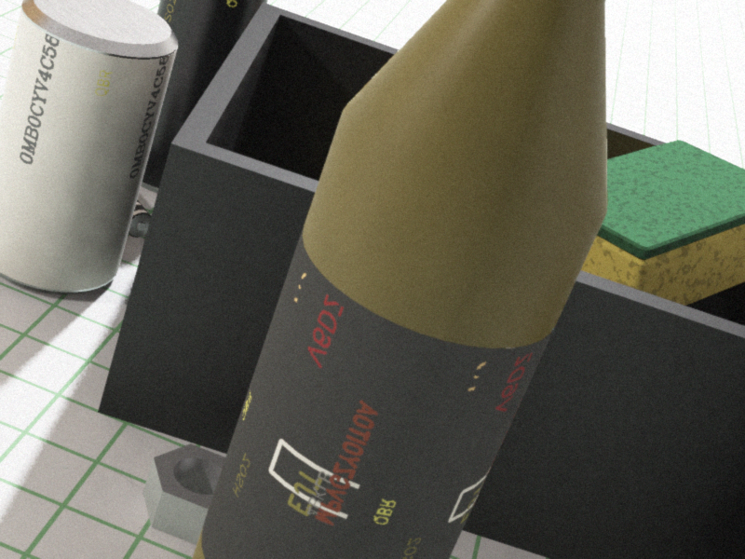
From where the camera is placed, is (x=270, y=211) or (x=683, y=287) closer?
(x=270, y=211)

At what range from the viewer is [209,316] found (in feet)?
1.584

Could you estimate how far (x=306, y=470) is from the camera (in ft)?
1.162

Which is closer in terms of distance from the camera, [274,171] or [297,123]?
[274,171]

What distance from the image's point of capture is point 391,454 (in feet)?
1.133

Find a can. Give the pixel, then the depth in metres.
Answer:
(77, 138), 0.529 metres

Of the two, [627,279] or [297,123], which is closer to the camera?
[627,279]

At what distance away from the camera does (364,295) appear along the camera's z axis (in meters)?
0.330

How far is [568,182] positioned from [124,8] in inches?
11.61

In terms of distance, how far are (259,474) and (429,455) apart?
0.052 metres

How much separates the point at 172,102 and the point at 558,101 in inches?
14.94

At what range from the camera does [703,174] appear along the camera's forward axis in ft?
1.906

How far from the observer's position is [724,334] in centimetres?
46.7

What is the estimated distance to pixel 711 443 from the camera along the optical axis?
0.489 metres

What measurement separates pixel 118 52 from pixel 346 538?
0.245 metres

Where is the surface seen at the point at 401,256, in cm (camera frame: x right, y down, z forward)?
(0.7, -0.6, 32.1)

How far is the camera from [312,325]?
343 millimetres

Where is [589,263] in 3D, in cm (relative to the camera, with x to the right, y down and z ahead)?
(9.1, -0.7, 53.5)
